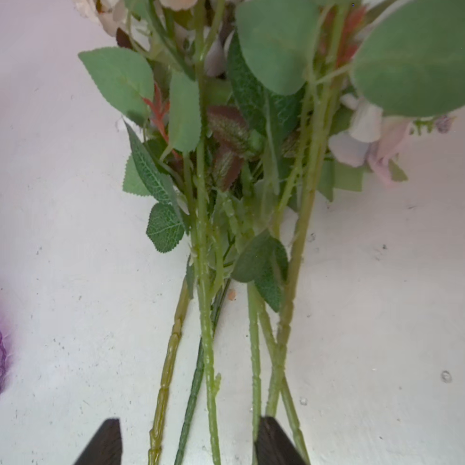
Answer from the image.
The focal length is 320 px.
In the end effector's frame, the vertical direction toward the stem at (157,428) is down.
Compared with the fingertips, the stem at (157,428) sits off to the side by 2.0 cm left.
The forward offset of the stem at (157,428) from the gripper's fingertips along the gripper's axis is 9.0 cm.
